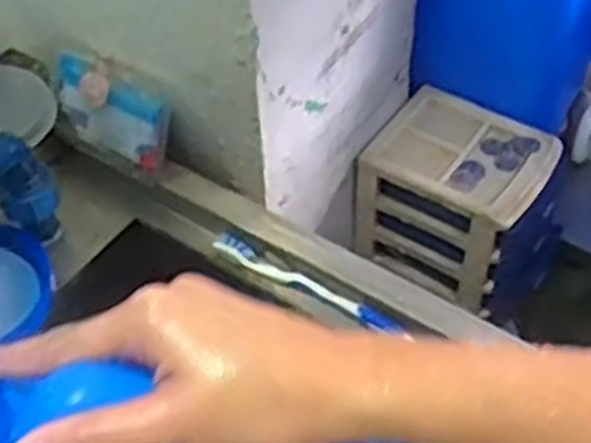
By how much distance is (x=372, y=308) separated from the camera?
0.682 meters

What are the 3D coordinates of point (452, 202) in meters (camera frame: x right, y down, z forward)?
(0.150, -0.018, 0.868)

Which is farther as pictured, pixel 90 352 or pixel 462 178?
pixel 462 178

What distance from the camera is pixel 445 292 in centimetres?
98.7

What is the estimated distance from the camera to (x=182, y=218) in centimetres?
76.8

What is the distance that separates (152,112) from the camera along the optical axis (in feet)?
2.413

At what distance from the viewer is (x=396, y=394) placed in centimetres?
33.0

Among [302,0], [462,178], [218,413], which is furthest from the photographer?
[462,178]

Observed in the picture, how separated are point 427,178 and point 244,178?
0.675 ft

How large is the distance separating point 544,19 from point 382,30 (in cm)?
17.9

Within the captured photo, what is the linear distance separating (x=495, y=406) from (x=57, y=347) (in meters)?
0.164

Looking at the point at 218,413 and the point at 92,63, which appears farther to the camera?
the point at 92,63

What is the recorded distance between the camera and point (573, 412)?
1.071 ft

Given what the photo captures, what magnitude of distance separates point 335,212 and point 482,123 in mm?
183

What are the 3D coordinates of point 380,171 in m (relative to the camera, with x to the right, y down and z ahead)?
(0.085, -0.050, 0.910)

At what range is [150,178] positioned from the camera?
761 millimetres

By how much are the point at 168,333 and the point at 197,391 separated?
0.025m

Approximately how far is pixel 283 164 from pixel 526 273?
330mm

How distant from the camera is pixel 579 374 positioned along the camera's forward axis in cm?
33.4

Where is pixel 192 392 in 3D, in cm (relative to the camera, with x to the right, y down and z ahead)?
(-3.6, 6.0, 32.6)

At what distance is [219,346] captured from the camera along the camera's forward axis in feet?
1.101

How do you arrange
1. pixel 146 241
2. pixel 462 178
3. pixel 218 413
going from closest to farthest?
pixel 218 413, pixel 146 241, pixel 462 178

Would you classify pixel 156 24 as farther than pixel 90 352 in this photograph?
Yes
